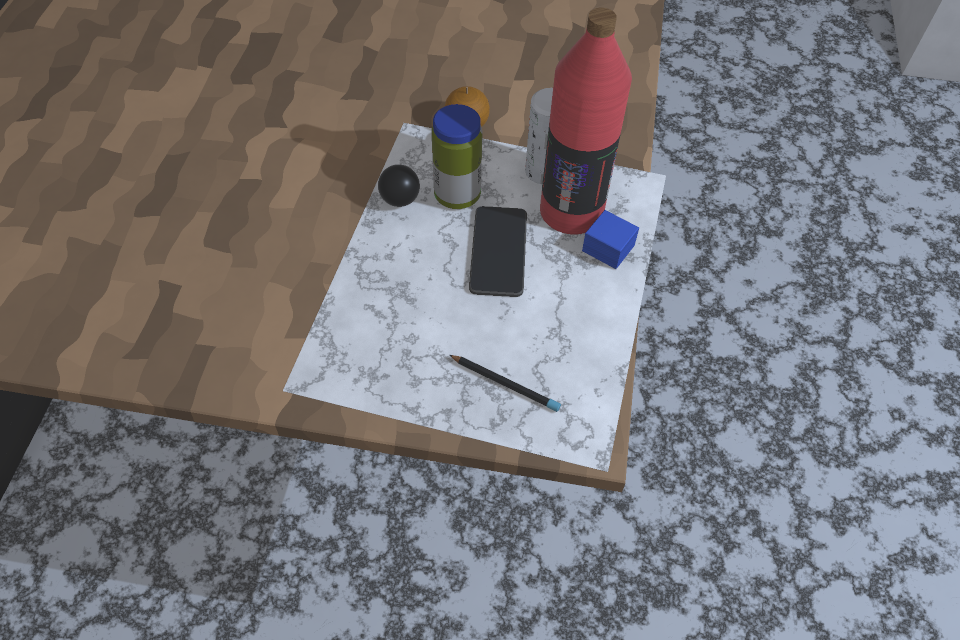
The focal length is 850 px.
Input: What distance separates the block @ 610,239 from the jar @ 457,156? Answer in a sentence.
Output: They're about 221 millimeters apart.
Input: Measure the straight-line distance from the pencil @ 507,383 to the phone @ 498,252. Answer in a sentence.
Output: My estimate is 197 millimeters.
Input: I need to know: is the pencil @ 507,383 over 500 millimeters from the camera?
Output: Yes.
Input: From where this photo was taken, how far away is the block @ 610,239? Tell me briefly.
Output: Roughly 1089 millimeters.
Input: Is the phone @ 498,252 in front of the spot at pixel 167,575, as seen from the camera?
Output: Yes.
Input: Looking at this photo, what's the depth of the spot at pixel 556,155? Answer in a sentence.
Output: The depth is 1043 millimeters.
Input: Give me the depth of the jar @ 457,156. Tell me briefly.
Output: Somewhere near 1074 millimeters.
